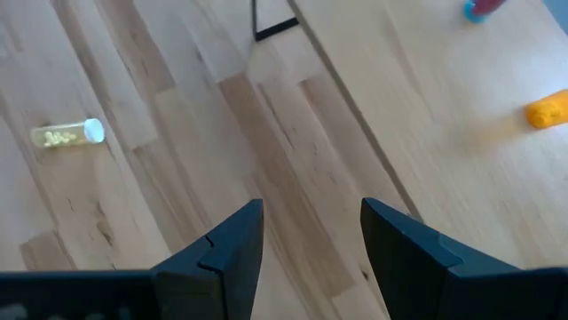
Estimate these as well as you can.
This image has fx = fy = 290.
Operator: Say whether the arm needs to shift left or right to align with the orange bottle.
Robot: Right.
Operator: Do you know how far the fingertips are from the white cap, in centimetres?
Robot: 30.7 cm.
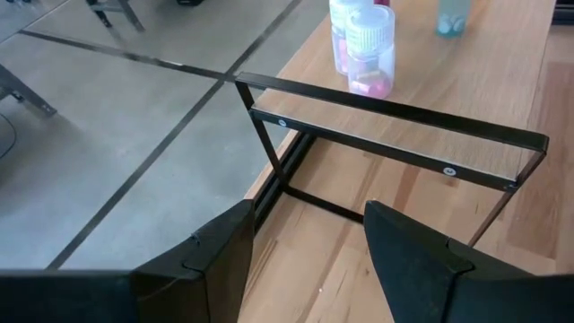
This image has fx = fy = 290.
Operator: Say whether the arm needs to shift left or right to align with the white cap at (x=369, y=28).
Robot: Right.
